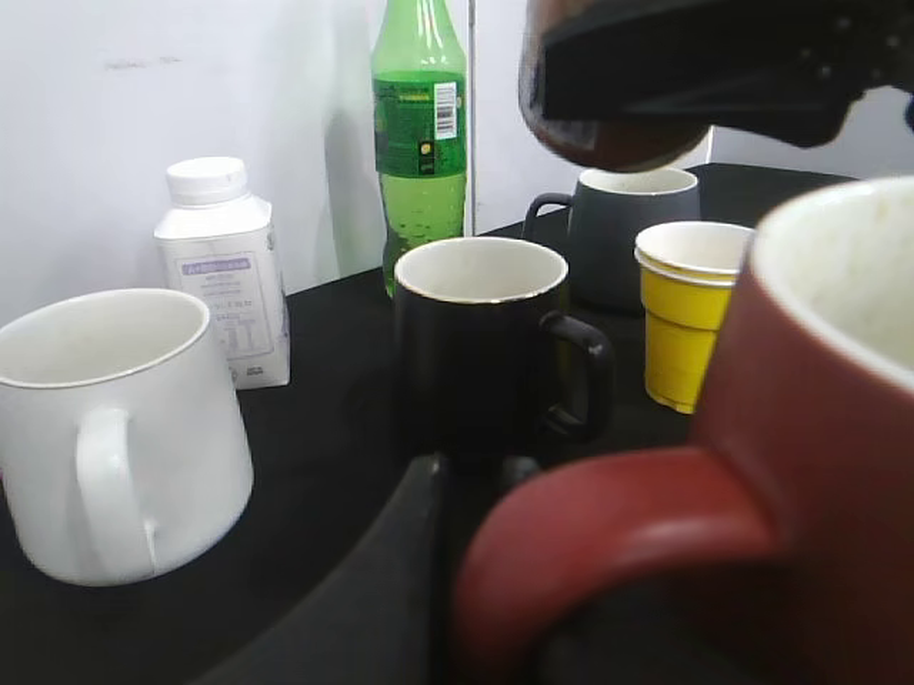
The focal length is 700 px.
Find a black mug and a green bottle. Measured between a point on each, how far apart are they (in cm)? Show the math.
Black mug: pixel (483, 324), depth ≈ 29.5 cm
Green bottle: pixel (420, 60), depth ≈ 42.6 cm
Difference across the image ≈ 16.2 cm
Depth difference = 42.6 − 29.5 = 13.1 cm
Straight-line distance = √(difference across the image² + depth difference²) = √(16.2² + 13.1²) = 20.8 cm
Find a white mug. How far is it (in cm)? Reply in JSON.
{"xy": [124, 457], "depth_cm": 22.1}
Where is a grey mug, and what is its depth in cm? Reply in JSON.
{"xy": [614, 206], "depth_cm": 45.2}
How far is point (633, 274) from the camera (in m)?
0.460
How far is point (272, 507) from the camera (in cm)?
30.0
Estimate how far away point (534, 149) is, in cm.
64.9
